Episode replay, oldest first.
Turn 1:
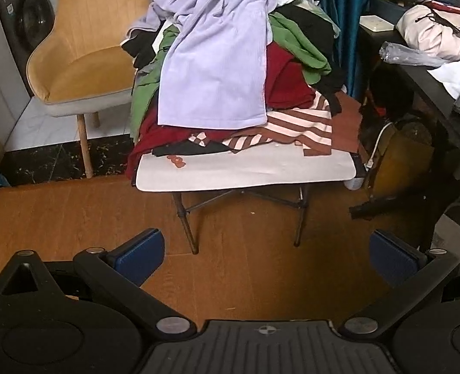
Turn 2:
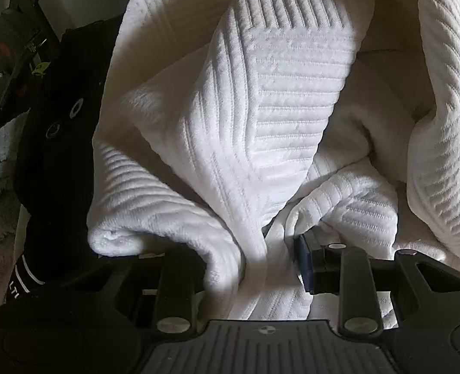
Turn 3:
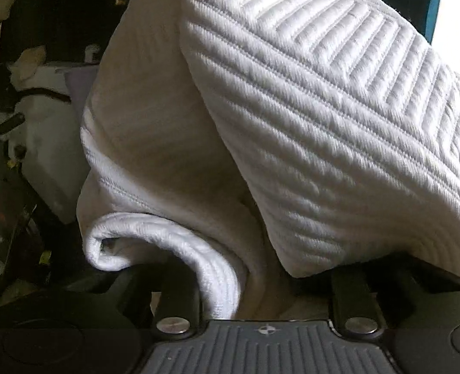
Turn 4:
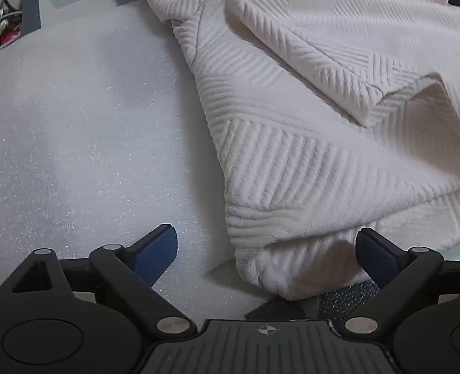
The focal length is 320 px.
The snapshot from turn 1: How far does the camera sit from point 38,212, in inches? 51 inches.
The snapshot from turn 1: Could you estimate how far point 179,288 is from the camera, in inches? About 43 inches.
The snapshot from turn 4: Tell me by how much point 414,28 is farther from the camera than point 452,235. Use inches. 9 inches farther.
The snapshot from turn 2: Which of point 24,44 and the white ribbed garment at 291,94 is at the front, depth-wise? The nearer one is the white ribbed garment at 291,94.
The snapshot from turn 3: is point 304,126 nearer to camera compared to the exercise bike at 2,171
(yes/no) Yes
